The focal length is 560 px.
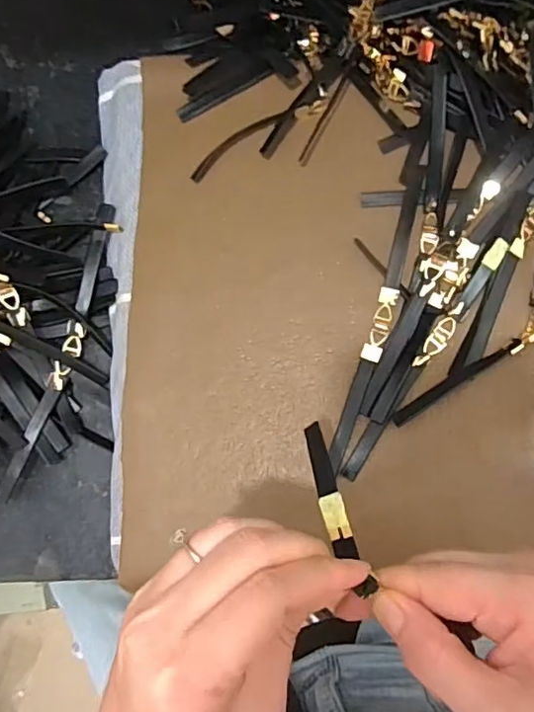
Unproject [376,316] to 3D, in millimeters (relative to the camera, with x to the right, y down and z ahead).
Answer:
(72, -26, 367)

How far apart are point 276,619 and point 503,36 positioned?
374 mm

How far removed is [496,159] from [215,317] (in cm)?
21.5

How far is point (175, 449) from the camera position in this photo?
1.224 ft

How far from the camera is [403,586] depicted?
0.220 metres

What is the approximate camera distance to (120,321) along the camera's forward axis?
0.397 m

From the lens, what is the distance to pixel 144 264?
1.297 ft

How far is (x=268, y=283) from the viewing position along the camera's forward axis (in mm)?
387

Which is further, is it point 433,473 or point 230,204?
point 230,204

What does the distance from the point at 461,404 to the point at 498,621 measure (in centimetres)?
17.4

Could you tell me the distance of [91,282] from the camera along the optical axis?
0.410m

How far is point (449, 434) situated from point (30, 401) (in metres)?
0.284

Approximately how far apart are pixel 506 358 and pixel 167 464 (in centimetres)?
23.1

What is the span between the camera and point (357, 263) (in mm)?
377

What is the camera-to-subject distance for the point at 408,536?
1.104 ft

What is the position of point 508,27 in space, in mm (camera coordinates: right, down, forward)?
(155, -209, 361)

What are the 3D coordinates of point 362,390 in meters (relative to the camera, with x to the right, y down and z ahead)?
(0.062, 0.023, 0.362)

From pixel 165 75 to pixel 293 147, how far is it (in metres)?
0.109

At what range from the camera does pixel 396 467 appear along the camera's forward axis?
0.349m

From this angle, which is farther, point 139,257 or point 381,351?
point 139,257
